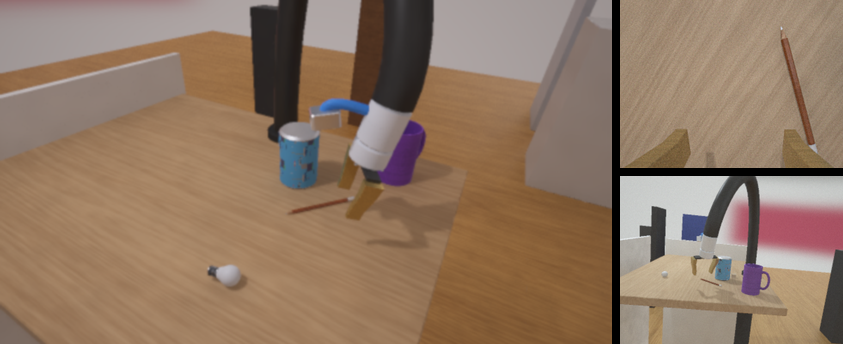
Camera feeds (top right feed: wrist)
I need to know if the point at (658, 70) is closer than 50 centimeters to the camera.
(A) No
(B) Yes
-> B
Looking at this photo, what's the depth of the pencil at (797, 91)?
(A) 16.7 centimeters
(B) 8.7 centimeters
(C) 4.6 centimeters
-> A
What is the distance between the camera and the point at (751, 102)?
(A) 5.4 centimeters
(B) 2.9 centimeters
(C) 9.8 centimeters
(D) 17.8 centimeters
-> D
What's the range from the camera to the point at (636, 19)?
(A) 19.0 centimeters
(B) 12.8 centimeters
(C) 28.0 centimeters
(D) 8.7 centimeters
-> A
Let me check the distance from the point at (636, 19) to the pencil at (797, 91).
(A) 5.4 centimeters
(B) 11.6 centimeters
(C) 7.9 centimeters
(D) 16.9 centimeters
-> D
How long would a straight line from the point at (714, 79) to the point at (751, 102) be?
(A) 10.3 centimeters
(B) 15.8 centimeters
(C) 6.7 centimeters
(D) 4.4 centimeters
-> D
